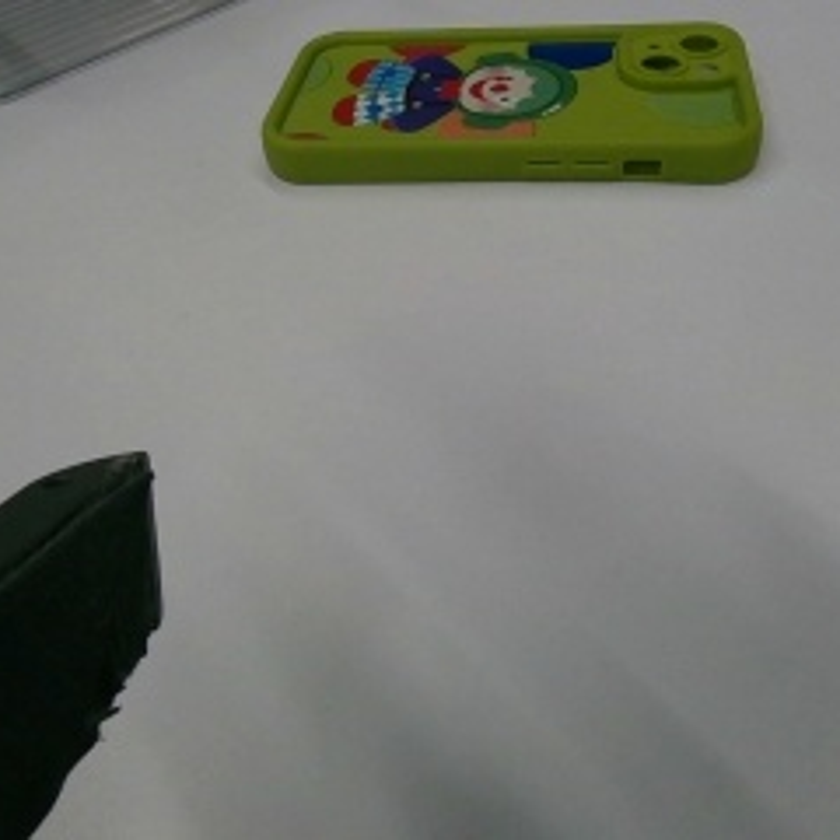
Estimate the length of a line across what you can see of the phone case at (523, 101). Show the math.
Actual size ≈ 14.8 cm
Endpoints: (278, 101), (754, 101)
Size in pixels = 754 − 278 = 476 px
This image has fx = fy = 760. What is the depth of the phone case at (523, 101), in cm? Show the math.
Depth = focal length × actual size ÷ size in pixels = 760 × 14.8 ÷ 476 = 23.6 cm
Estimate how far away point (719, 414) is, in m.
0.169
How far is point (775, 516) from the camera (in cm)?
15.2
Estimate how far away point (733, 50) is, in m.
0.243
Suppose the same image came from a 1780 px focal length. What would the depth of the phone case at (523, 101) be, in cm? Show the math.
Depth = focal length × actual size ÷ size in pixels = 1780 × 14.8 ÷ 476 = 55.3 cm
